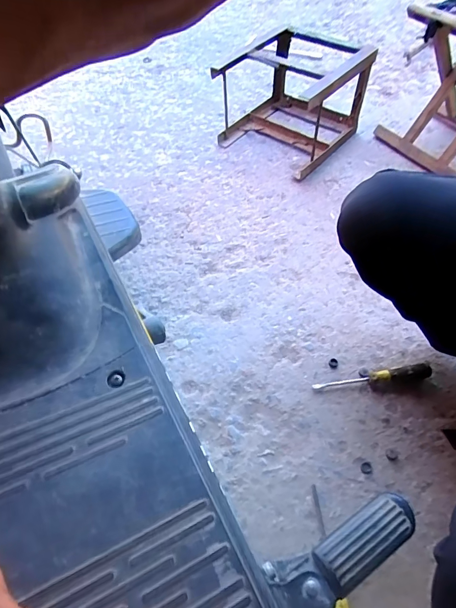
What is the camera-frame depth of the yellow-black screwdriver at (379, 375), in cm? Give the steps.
Edge pixels: (312, 388), (432, 370)
True size across the line of sight ≈ 20.2 cm
Size in the image = √((432 - 312)² + (388 - 370)²) = 121 px
Focal length ≈ 390 px
Depth = focal length · true size / size in the image = 390 · 20.2 / 121 = 65.1 cm
